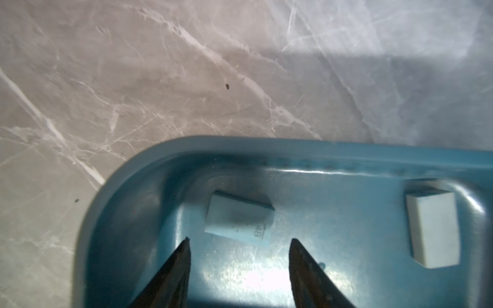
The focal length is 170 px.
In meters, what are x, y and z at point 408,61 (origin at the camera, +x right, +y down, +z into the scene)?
(0.117, -0.059, 0.121)

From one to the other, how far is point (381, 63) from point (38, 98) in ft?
0.824

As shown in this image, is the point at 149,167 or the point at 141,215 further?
the point at 141,215

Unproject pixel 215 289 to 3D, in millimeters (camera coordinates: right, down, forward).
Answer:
(-19, 95, 127)

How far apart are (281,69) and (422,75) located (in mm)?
99

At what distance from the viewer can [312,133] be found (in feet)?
0.405

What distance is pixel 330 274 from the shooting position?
0.406 feet

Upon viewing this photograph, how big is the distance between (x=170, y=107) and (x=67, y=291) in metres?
0.157

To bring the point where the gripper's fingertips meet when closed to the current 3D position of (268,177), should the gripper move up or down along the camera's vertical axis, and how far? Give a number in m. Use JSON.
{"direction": "up", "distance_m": 0.033}

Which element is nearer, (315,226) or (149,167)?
(149,167)

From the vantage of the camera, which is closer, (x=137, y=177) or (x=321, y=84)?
(x=137, y=177)

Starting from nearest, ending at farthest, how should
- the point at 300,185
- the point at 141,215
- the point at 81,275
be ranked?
the point at 81,275, the point at 141,215, the point at 300,185

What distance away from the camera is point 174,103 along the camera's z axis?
0.414 feet

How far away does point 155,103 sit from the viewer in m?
0.127

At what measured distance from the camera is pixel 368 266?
0.402 feet

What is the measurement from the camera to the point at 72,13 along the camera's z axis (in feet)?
0.412

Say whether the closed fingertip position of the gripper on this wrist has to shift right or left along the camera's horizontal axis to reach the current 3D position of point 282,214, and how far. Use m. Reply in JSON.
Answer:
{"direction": "right", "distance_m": 0.029}

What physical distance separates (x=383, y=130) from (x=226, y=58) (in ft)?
0.398

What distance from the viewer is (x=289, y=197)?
12.2 centimetres

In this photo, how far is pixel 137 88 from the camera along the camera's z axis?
0.127 m

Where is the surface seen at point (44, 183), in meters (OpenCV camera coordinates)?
(-0.150, 0.024, 0.131)

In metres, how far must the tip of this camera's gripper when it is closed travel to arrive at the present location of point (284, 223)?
0.041

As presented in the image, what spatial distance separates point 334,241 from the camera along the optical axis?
122 mm

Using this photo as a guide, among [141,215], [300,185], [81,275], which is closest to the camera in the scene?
[81,275]

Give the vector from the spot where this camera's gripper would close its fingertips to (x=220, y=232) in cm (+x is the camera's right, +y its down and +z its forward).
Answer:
(-1.3, 0.1, 2.0)

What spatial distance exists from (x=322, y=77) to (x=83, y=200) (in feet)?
0.646

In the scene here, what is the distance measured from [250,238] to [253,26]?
13.8 centimetres
